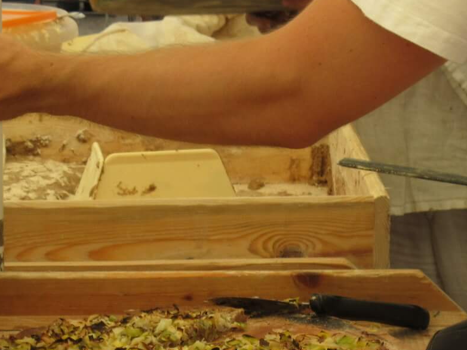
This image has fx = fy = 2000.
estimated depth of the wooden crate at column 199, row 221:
7.5 ft
